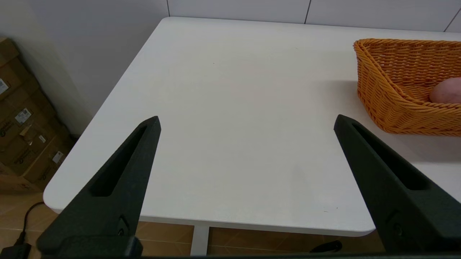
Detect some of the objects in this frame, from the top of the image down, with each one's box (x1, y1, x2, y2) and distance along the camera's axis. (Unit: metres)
brown wicker basket: [354, 38, 461, 136], 0.467 m
brown cardboard box: [0, 58, 31, 100], 0.872 m
brown cardboard box: [0, 77, 39, 122], 0.870 m
brown cardboard box: [0, 90, 54, 151], 0.932 m
brown cardboard box: [0, 127, 72, 191], 1.022 m

